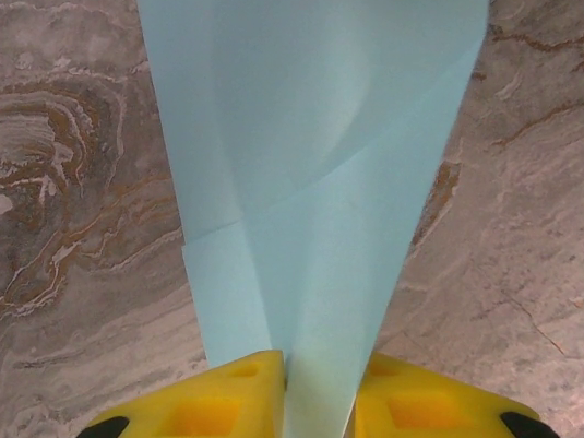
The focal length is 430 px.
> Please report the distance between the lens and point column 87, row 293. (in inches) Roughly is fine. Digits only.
5
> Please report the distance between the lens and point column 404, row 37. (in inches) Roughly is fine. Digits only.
5
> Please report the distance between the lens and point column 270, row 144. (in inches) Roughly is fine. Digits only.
5
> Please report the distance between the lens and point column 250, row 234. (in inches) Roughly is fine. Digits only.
5
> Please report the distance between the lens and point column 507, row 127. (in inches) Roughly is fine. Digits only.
4
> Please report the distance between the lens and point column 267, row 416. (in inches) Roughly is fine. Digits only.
3
